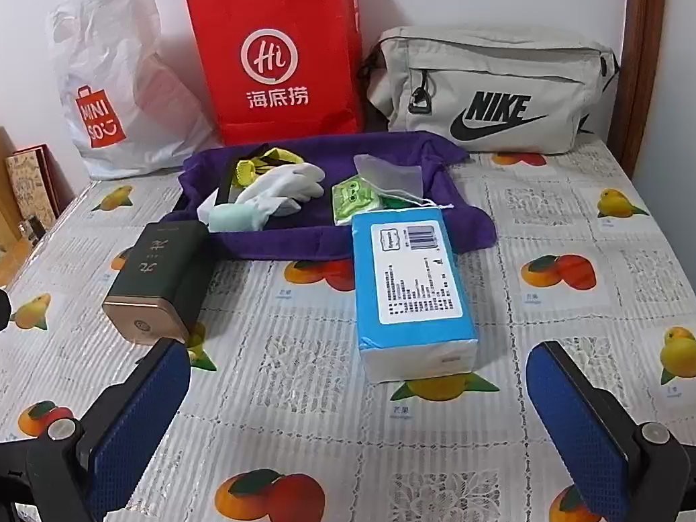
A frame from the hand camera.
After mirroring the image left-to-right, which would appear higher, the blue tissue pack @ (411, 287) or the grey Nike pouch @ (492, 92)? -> the grey Nike pouch
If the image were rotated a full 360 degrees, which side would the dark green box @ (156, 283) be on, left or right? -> left
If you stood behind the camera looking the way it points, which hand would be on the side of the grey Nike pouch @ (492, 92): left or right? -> right
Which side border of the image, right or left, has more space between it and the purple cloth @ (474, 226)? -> left
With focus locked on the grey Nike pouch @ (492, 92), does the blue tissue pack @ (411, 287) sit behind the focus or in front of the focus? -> in front of the focus
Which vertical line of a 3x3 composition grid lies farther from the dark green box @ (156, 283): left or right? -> right
